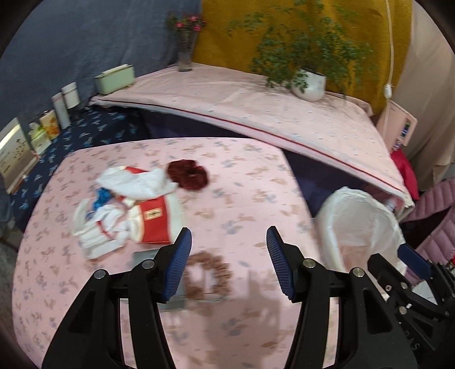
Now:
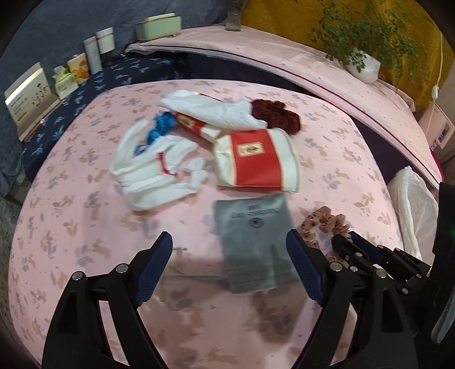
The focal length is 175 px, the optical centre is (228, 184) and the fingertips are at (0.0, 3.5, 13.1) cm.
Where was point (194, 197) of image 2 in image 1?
[122, 249]
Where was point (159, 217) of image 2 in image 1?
[103, 263]
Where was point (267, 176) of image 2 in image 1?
[161, 234]
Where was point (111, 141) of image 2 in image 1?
[74, 206]
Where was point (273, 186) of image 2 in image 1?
[164, 241]
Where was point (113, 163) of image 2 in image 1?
[72, 228]
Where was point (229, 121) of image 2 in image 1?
[136, 195]
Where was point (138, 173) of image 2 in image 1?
[89, 234]
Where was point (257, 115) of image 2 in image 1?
[170, 177]
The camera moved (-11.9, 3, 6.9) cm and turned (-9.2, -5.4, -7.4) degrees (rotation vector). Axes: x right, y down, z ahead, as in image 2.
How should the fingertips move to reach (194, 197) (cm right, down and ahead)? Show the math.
Match in image 1: (122, 249)
Lens distortion: too large to triangulate
Depth ≈ 18.8 cm
Right of the camera = (x - centre x) * depth / focal length = (194 - 228) * 18.8 / 175 = -3.7 cm
Down from the camera = (y - centre y) * depth / focal length = (197 - 184) * 18.8 / 175 = 1.4 cm
From the fingertips = (right, down, depth) - fingertips = (-3.7, 1.4, 18.8) - (0.0, 3.5, 13.1) = (-3.7, -2.1, 5.7) cm
If I closed now, would that point be between the fingertips? no
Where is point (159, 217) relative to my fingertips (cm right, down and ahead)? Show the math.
Match in image 1: (103, 263)
Lens distortion: too large to triangulate
Depth ≈ 17.2 cm
Right of the camera ≈ -7.2 cm
Down from the camera ≈ 3.5 cm
From the fingertips = (right, down, depth) - fingertips = (-7.2, 3.5, 17.2) - (0.0, 3.5, 13.1) = (-7.2, 0.0, 4.1) cm
If I closed now, would that point be between the fingertips? no
